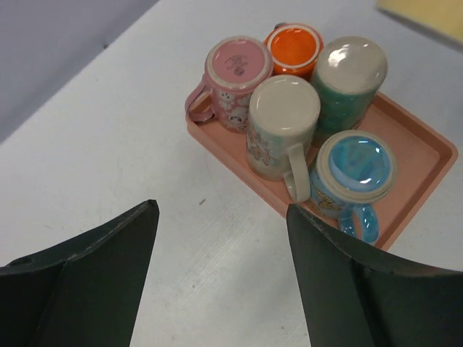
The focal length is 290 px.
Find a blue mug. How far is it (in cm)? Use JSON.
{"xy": [352, 171], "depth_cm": 30.1}
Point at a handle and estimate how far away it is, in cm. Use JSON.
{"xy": [296, 178], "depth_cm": 33.6}
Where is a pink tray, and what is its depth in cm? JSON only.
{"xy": [425, 155], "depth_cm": 41.0}
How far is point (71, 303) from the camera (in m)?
0.07
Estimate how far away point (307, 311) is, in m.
0.11
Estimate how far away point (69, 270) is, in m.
0.07
